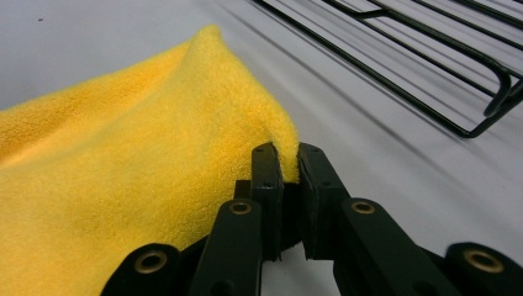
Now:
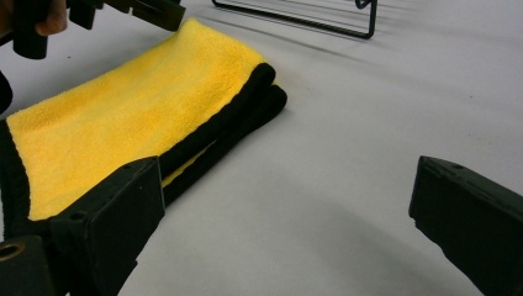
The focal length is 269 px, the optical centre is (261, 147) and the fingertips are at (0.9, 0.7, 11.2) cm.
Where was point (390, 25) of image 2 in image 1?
[506, 124]
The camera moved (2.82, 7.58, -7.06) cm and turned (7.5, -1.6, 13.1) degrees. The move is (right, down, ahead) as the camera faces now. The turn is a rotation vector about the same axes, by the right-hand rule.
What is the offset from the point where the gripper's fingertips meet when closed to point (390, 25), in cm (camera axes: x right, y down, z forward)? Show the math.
Same point in image 1: (506, 124)
Lens distortion: small
With the camera's turn undone = (506, 124) rotated by (-7.5, 1.6, -13.1) degrees = (508, 103)
Parallax in x = 508 - 390 = 118 px
Pixels from centre = 508 - 261 = 247 px
Depth = (focal length · move right - pixels from centre · move ahead) / parallax = (269 · 2.82 - 247 · (-7.06)) / 118 = (758.58 - (-1743.82)) / 118 = 2502.4 / 118 = 21.2 cm
Right of the camera ≈ 10.3 cm
Down from the camera ≈ -9.7 cm
From the fingertips = (right, down, depth) - fingertips = (10.3, -9.7, 21.2) - (0.9, 0.7, 11.2) = (9.4, -10.4, 10.0) cm
Would closing now pinch that exact spot? no
